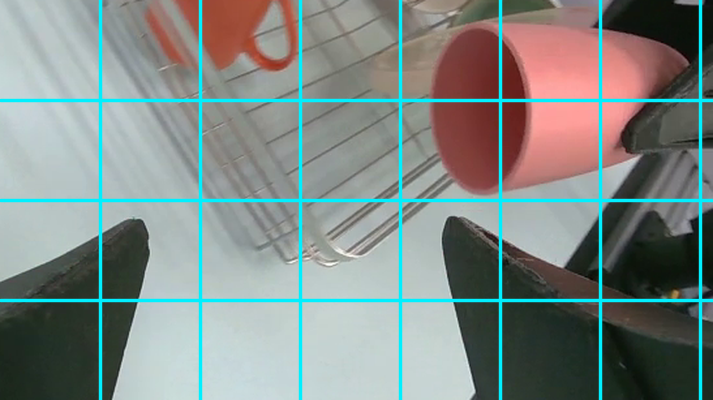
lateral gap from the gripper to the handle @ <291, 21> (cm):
left by 0.4
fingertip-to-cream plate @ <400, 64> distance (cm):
29.3
